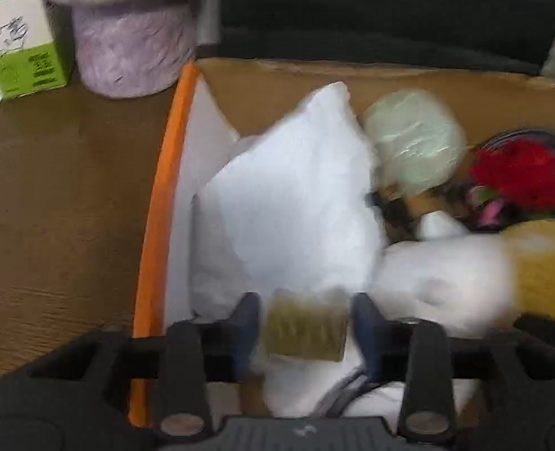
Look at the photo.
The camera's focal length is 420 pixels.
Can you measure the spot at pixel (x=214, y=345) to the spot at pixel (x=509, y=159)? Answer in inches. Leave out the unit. 7.7
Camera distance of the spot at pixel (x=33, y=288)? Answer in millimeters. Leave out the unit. 219
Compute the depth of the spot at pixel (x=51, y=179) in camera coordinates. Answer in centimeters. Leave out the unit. 27.0
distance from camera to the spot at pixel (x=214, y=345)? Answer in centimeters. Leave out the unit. 10.5
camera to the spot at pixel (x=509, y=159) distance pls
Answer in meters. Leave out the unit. 0.213
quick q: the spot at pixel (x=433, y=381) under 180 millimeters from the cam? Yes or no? Yes.
